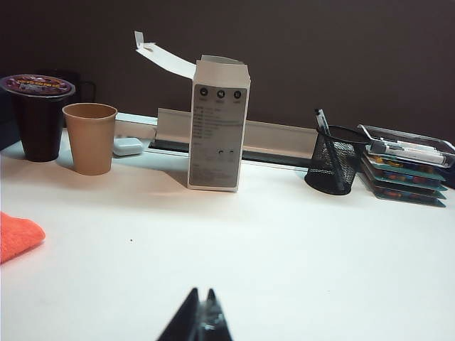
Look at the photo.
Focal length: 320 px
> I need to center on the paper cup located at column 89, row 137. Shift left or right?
Left
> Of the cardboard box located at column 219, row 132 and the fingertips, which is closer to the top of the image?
The cardboard box located at column 219, row 132
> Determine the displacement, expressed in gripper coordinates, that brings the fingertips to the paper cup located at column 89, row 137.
Left: 7.7in; down: 3.9in; forward: 14.0in
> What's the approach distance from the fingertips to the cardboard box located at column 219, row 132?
14.3in
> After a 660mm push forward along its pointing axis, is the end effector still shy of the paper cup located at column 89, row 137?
Nope
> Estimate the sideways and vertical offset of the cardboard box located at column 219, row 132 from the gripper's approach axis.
Left: 0.6in; down: 3.7in
